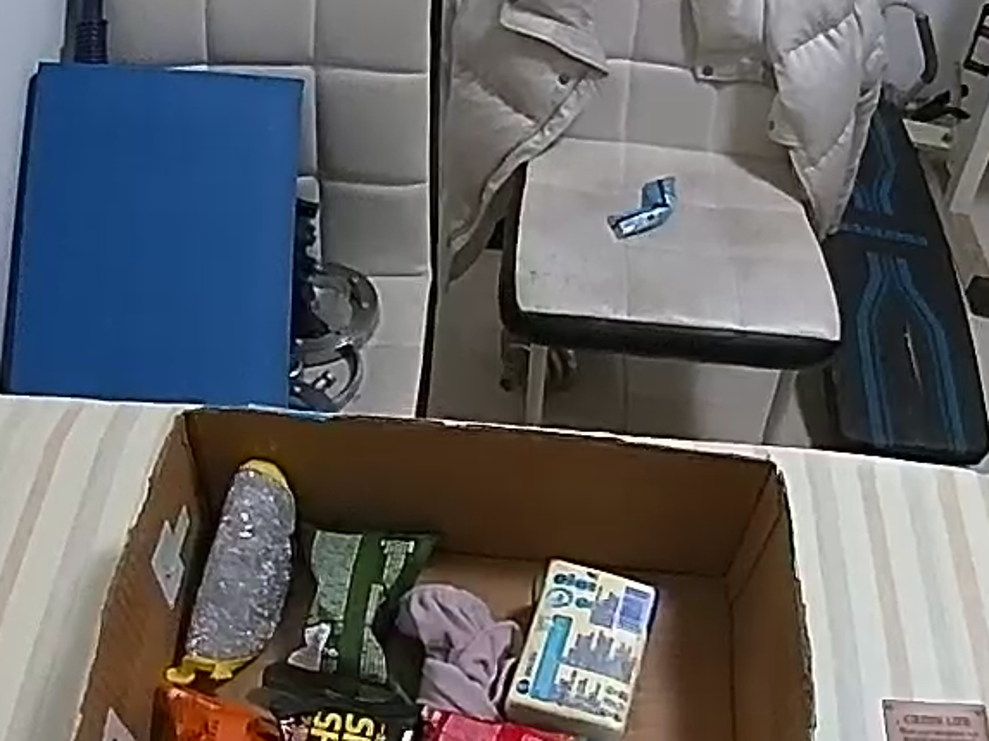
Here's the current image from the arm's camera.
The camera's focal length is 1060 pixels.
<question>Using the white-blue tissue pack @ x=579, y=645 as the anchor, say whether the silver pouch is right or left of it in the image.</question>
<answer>left</answer>
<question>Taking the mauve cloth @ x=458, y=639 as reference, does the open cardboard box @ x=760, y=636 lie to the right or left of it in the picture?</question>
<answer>right</answer>
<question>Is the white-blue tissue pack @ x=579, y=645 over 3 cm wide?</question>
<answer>yes</answer>
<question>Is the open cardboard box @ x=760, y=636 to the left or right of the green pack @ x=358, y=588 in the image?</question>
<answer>right</answer>
